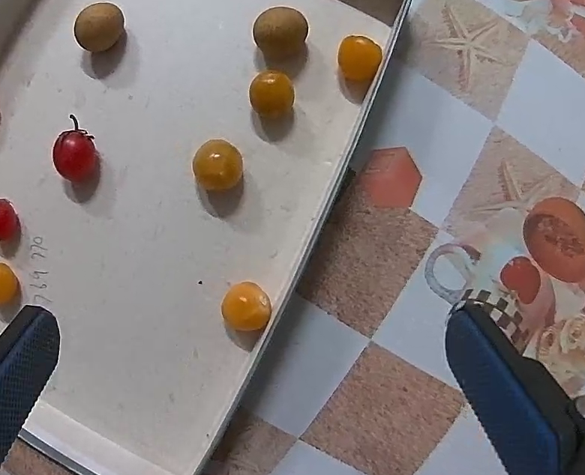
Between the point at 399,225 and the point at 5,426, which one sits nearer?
the point at 5,426

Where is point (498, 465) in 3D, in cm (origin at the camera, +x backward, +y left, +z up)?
(-22.2, -11.8, -13.2)

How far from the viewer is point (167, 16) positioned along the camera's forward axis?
220mm

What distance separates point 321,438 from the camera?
0.726ft

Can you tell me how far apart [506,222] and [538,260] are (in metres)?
0.029

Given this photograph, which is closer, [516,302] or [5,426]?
[5,426]

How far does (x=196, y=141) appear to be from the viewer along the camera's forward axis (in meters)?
0.218

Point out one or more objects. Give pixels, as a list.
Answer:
- shallow white tray (340,162)

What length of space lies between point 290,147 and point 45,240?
0.134m

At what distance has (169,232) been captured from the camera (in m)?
0.216

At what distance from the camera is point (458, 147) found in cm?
22.5

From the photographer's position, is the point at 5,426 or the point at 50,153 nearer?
the point at 5,426

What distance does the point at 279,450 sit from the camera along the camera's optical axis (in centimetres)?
22.1

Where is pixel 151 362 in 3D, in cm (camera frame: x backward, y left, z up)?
(-21.5, 6.8, -6.3)

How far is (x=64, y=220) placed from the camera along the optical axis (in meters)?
0.214

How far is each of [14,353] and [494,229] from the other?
0.217 m

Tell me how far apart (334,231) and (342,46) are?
90 mm

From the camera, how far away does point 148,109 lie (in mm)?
217
